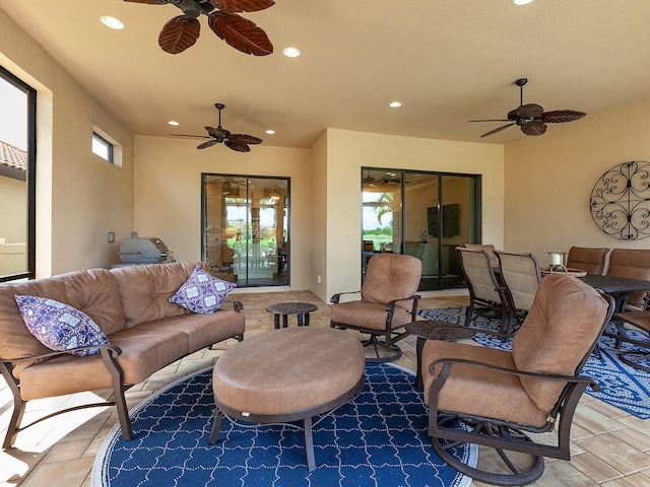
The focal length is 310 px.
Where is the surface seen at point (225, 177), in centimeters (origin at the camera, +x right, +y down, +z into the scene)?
(-207, -139, 650)

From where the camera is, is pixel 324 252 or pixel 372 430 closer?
pixel 372 430

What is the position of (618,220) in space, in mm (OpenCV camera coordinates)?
(4310, -336, 4574)

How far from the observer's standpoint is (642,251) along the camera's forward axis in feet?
12.1

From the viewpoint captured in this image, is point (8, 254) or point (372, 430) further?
point (8, 254)

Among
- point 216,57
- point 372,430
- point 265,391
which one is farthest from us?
point 216,57

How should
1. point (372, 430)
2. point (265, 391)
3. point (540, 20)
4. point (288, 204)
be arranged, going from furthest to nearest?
1. point (288, 204)
2. point (540, 20)
3. point (372, 430)
4. point (265, 391)

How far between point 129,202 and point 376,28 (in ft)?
16.7

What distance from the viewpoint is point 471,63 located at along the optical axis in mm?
3381

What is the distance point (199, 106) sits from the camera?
455 centimetres

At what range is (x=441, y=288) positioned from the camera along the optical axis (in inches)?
250

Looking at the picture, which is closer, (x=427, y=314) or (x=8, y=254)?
(x=8, y=254)

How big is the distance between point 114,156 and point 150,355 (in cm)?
454

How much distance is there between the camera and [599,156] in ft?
15.7

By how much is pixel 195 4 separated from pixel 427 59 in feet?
7.83

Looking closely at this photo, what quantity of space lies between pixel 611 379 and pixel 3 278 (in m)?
5.39

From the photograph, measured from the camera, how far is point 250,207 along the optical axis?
22.1 ft

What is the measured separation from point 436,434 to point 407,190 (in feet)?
16.8

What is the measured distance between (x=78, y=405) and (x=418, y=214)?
577 centimetres

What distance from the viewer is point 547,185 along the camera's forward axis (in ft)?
18.3

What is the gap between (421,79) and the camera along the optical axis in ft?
12.3

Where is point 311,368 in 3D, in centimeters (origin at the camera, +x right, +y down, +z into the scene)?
(-8, 71, 177)

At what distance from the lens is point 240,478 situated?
5.16 ft
